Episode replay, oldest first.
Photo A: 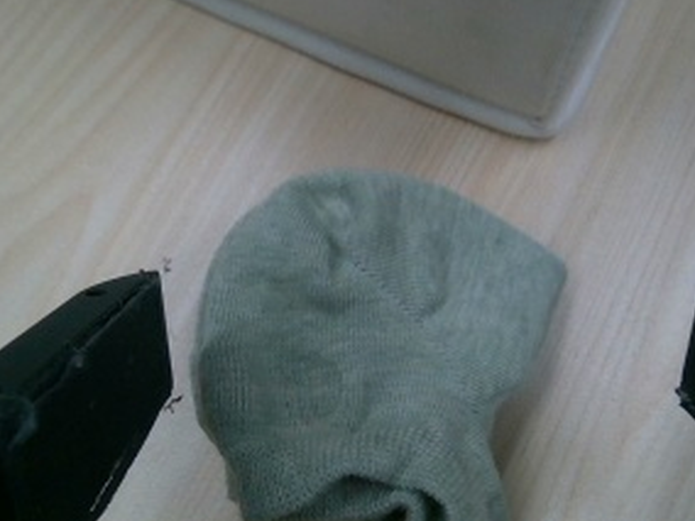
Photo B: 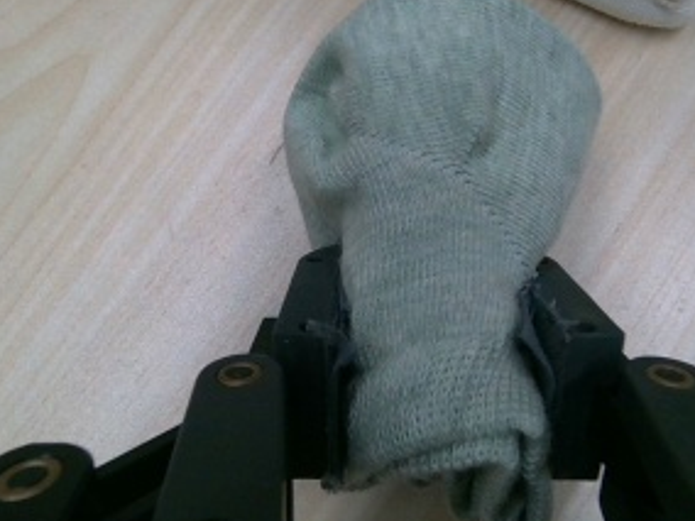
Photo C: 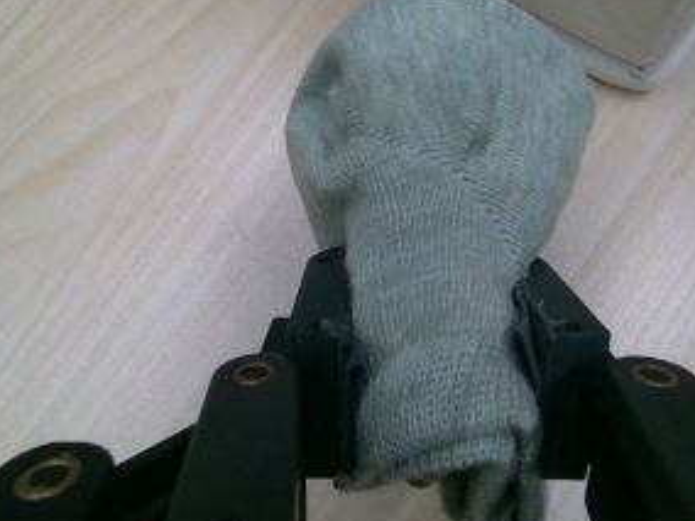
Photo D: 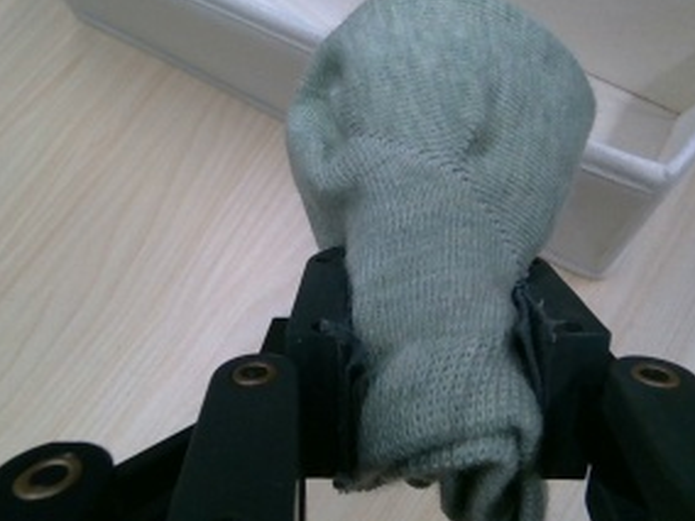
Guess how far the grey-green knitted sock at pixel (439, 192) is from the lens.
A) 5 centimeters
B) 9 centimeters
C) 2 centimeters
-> B
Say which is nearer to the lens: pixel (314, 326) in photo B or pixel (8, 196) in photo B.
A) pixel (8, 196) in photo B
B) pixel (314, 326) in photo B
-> B
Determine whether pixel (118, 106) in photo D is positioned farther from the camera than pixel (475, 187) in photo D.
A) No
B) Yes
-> B
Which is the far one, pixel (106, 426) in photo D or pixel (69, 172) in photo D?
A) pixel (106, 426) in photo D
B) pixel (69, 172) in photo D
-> B
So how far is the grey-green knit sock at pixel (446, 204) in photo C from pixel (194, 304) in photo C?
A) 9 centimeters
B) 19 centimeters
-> A
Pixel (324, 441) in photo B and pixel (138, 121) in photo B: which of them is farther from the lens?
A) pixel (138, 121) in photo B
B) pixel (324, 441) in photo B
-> A
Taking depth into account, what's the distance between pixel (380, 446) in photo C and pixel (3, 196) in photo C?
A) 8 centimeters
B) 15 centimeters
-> B
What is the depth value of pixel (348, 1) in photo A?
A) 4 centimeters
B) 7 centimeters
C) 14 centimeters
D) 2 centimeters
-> C
